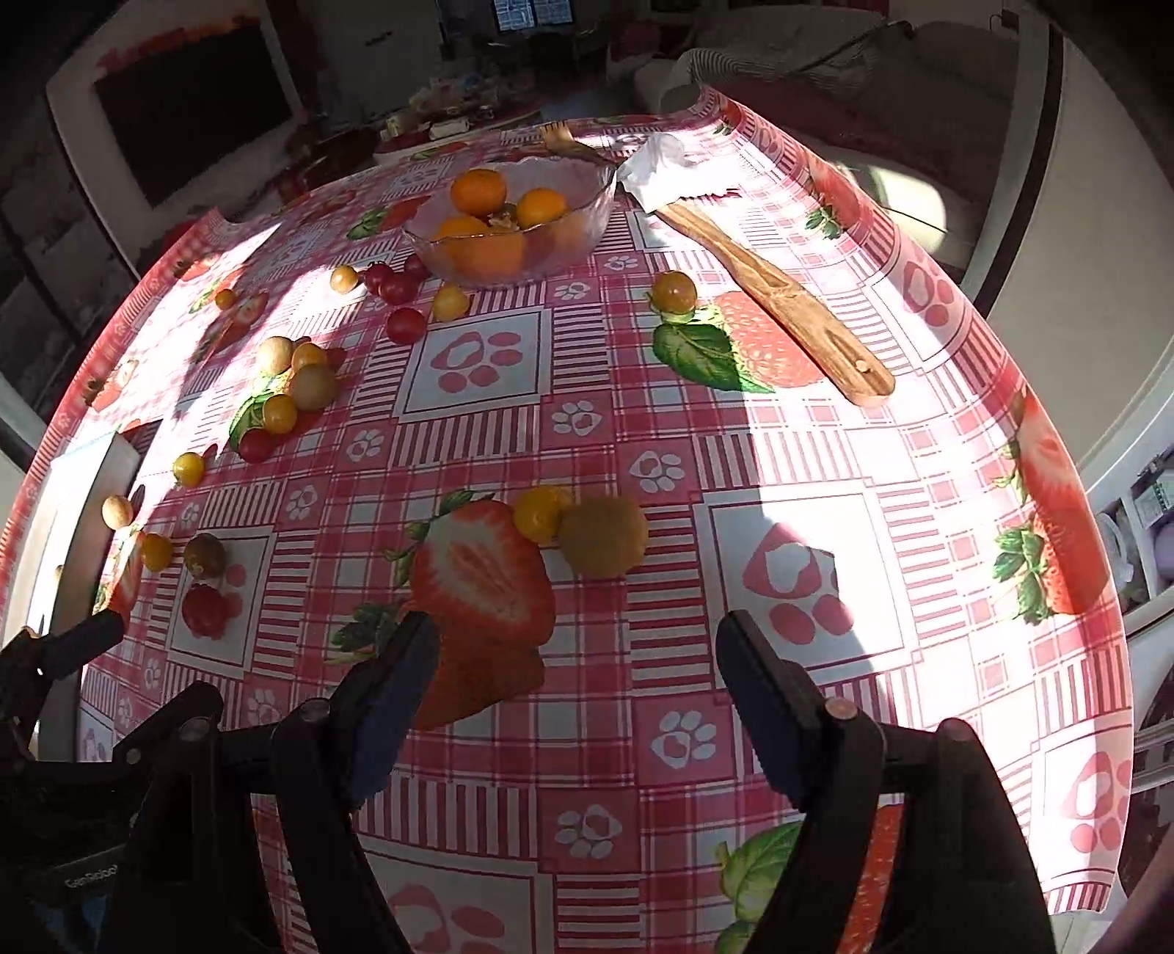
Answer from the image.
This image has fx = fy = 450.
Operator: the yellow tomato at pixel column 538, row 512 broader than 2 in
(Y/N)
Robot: N
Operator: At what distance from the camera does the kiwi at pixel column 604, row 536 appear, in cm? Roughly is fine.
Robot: Around 13 cm.
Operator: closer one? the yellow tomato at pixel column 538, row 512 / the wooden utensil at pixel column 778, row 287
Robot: Looks like the yellow tomato.
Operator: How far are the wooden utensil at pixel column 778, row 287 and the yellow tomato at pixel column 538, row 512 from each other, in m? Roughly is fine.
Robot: It's about 0.17 m.
